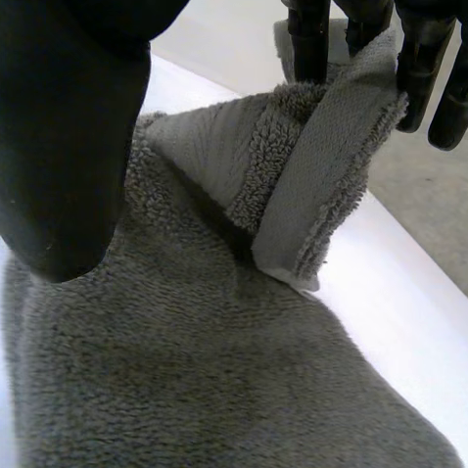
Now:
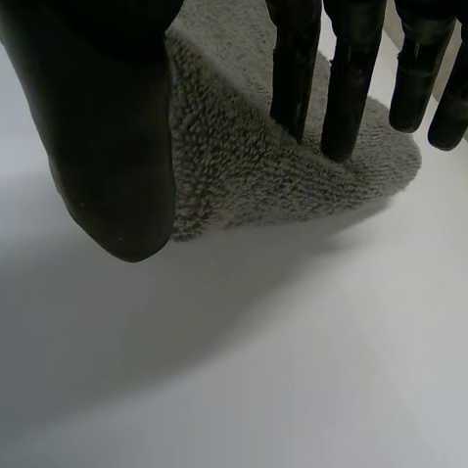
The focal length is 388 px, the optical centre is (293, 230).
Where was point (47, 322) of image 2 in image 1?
out of view
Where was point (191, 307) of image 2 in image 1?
out of view
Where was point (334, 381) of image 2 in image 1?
out of view
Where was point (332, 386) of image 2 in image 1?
out of view
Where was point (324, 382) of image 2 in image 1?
out of view
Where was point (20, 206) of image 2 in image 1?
out of view
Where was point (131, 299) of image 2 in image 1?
out of view
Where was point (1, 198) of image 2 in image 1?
out of view
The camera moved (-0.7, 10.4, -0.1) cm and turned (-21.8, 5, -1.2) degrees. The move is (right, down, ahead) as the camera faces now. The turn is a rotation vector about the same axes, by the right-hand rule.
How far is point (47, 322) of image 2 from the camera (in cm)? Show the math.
Match in image 1: out of view, so can't triangulate
Estimated depth ≈ 21.4 cm
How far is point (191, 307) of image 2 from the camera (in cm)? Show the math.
Match in image 1: out of view, so can't triangulate
Estimated depth ≈ 25.9 cm
